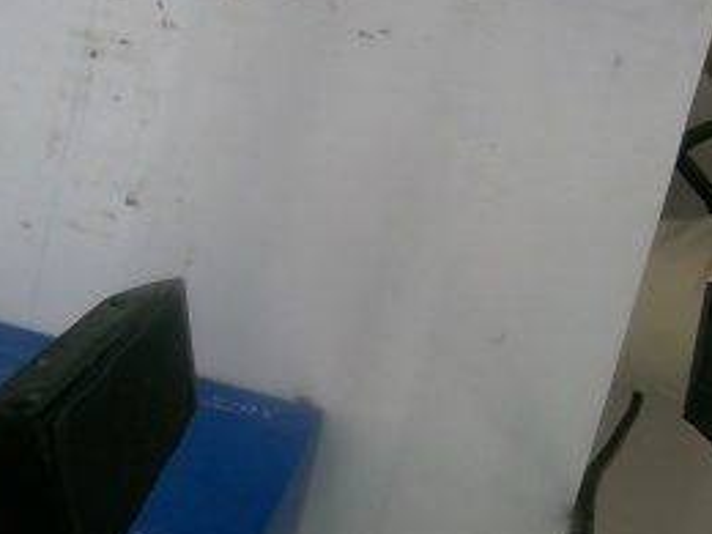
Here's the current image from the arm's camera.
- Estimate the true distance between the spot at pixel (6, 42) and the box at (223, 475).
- 24.9 cm
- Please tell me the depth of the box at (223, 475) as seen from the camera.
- 21.9 cm
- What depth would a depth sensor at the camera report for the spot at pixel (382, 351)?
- 29.9 cm
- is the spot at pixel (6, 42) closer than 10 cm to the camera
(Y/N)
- N
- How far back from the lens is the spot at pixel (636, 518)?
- 93.4 cm
